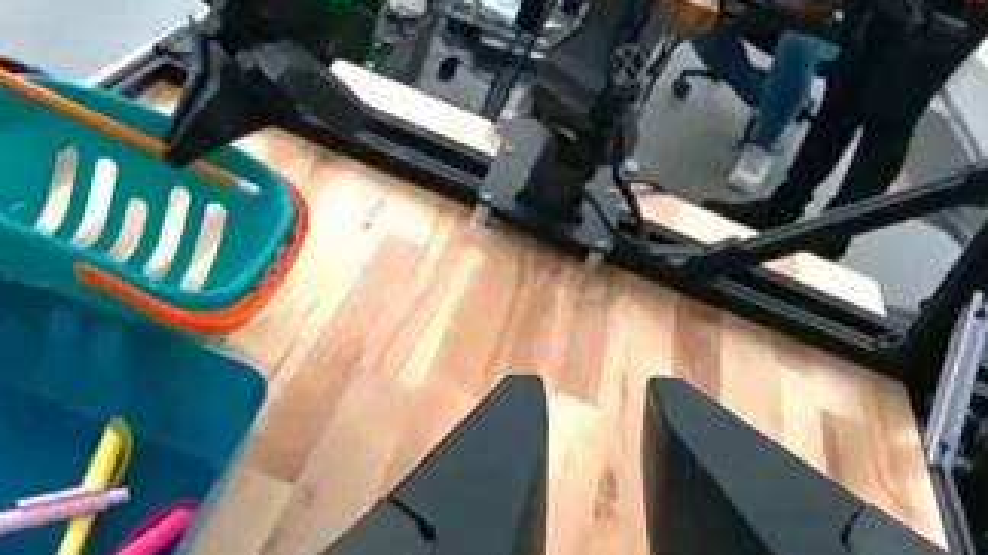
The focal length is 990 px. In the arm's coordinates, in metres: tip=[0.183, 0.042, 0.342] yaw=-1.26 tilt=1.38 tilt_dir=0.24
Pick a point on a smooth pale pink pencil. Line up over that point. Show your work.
Smooth pale pink pencil: pixel (68, 504)
Going straight down, the gripper lands: below the picture
Error right in the picture ≈ -0.124 m
Error up in the picture ≈ 0.257 m
Picture right, in the arm's axes = (cos(yaw), sin(yaw)) = (cos(-1.26), sin(-1.26)) = (0.306, -0.952)
Picture up, in the arm's axes = (-sin(yaw), cos(yaw)) = (0.952, 0.306)
Move = error right · picture right + error up · picture up = -0.124 · (0.306, -0.952) + 0.257 · (0.952, 0.306) = (0.207, 0.197) m
Target = tip + move = (0.183, 0.042) + (0.207, 0.197) = (0.390, 0.239) m
Length of the move = √(0.207² + 0.197²) = 0.286 m
Lined up already (within 0.02 m)? 0.286 ≥ 0.02, so no
